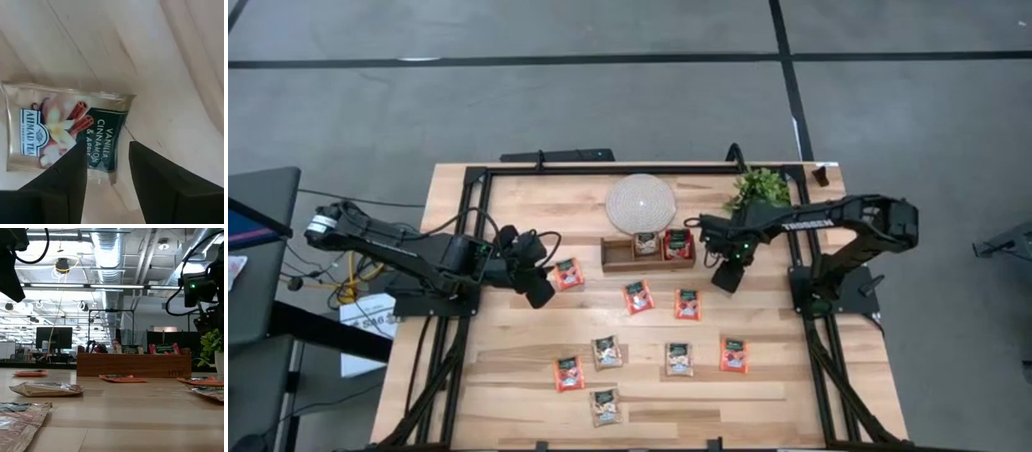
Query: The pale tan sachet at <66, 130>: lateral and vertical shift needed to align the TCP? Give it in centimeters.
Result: 2.4 cm to the left, then 0.2 cm up.
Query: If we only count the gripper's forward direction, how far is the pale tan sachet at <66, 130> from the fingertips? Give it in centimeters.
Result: Around 1.7 cm.
